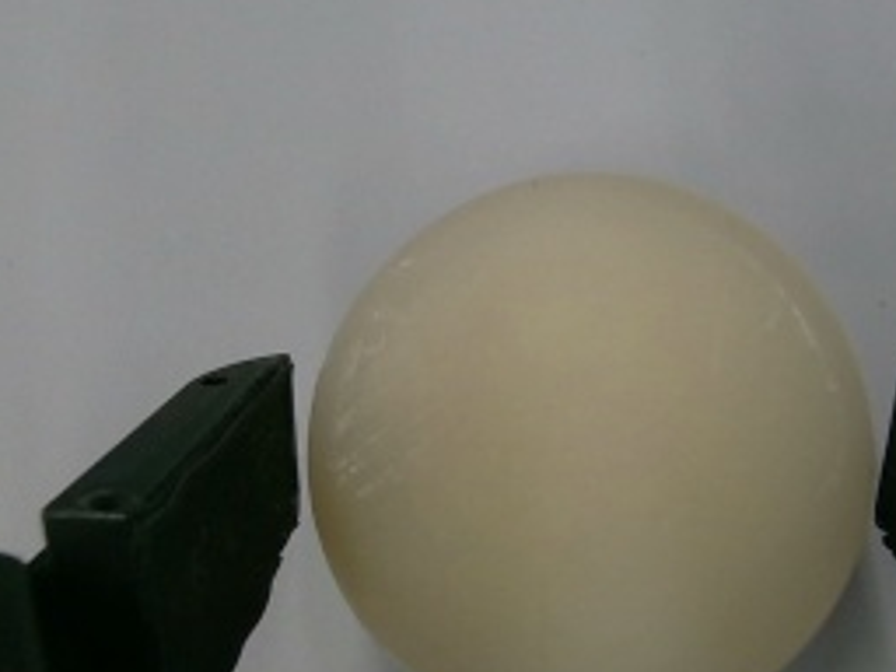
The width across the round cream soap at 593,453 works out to 6.1 cm.
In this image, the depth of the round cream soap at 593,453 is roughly 8.0 cm.
